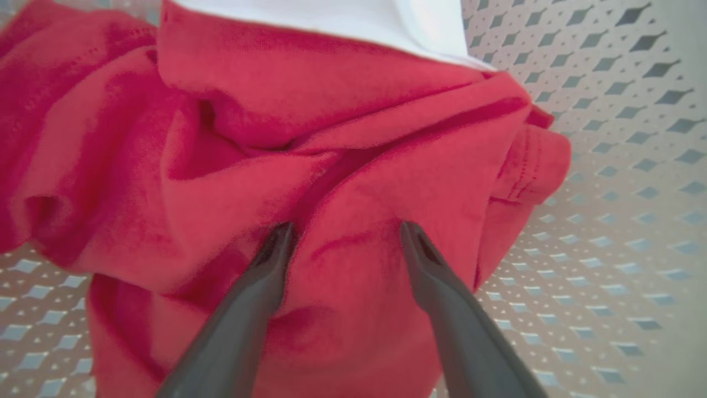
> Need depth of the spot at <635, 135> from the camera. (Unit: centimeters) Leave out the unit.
9.6
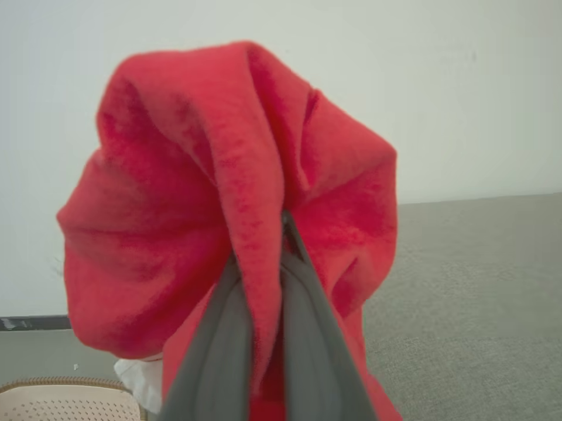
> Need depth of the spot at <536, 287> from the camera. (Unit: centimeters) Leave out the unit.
30.5
